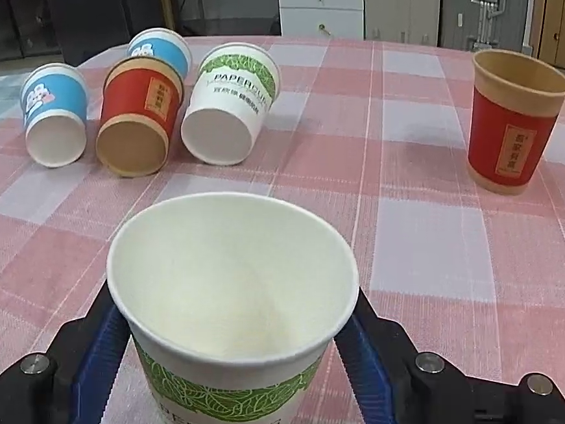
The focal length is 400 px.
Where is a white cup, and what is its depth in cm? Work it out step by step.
Pixel: (235, 92)
Endpoints: (194, 86), (265, 120)
Size in the image = √((265 - 194)² + (120 - 86)²) = 79 px
Actual size ≈ 5.8 cm
Distance = focal length · actual size / size in the image = 400 · 5.8 / 79 = 29.4 cm
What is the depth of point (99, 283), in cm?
22.2
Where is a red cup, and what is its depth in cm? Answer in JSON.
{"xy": [520, 95], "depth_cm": 18.5}
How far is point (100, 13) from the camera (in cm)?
176.9
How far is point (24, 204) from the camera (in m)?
0.296
